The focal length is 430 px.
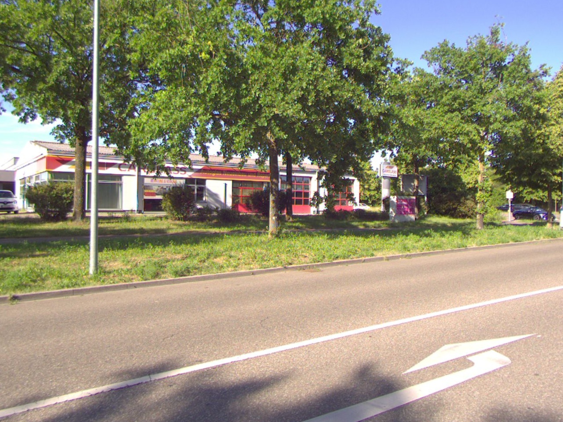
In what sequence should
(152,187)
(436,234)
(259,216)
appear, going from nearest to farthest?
(436,234) → (259,216) → (152,187)

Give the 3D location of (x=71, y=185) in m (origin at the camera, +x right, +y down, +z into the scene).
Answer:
(-9.65, -1.11, 18.97)

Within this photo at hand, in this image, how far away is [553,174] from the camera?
27.8 meters

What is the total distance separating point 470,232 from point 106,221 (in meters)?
15.9

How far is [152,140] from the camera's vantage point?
12769 millimetres

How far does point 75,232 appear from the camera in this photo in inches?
620

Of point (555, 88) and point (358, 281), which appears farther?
point (555, 88)

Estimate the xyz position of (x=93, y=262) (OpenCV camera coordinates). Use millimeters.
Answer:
(-3892, 1029, 8629)

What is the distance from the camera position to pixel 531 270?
1065 centimetres

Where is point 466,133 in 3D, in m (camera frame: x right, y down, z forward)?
(8.42, -3.43, 20.78)

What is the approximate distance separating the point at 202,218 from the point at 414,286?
52.3 ft

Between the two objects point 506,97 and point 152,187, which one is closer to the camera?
point 506,97

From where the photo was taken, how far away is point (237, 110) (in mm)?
13859

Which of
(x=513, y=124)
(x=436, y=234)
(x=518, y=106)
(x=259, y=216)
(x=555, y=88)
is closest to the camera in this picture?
(x=436, y=234)

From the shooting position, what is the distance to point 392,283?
856cm

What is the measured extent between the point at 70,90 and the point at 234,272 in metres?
10.6

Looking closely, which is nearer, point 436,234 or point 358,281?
point 358,281

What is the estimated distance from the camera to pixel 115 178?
29905mm

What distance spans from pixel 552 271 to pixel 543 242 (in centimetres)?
926

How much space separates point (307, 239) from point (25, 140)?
29.3 metres

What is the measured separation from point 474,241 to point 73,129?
1716cm

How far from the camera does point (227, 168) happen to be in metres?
35.9

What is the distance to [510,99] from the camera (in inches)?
807
